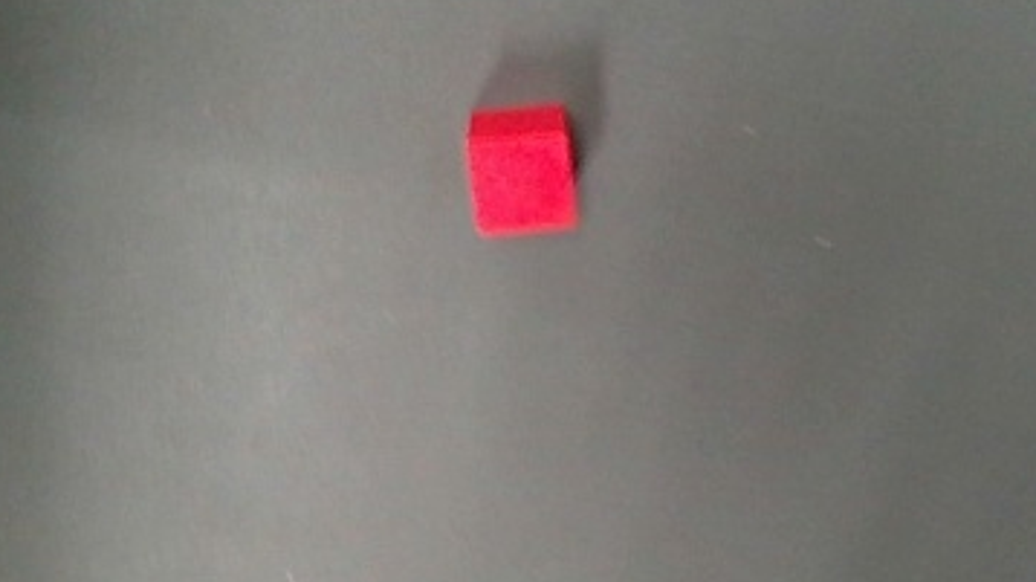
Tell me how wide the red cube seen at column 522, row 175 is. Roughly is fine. 4 cm
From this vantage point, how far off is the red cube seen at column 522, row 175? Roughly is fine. 40 cm
